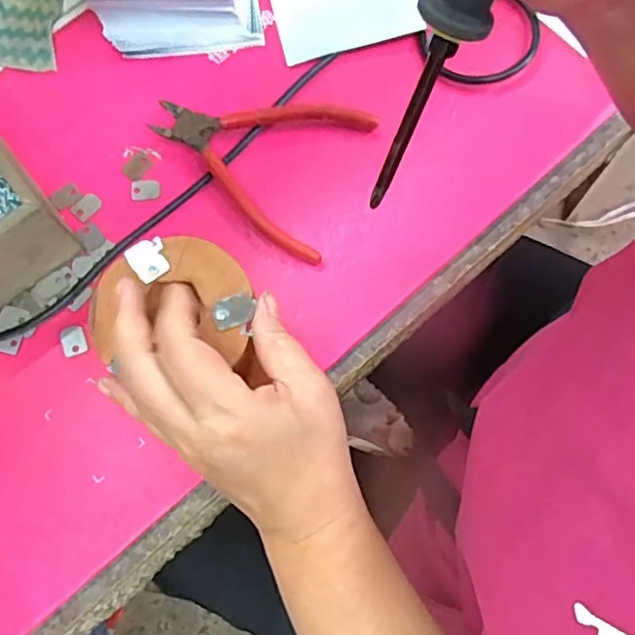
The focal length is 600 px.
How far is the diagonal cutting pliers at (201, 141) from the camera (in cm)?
40.5
